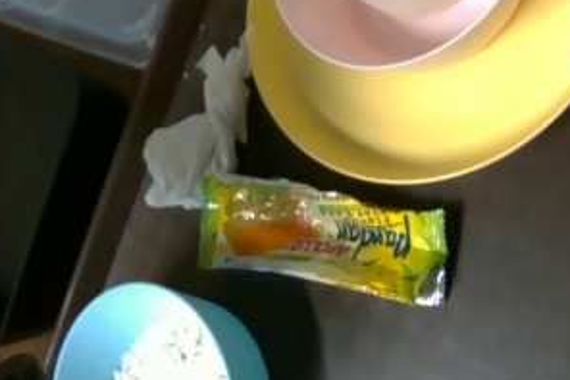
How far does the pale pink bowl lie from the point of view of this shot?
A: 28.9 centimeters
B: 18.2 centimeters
A
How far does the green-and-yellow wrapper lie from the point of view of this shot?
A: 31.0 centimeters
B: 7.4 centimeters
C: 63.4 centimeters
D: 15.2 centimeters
A
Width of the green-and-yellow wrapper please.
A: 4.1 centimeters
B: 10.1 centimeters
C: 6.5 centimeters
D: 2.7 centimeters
A
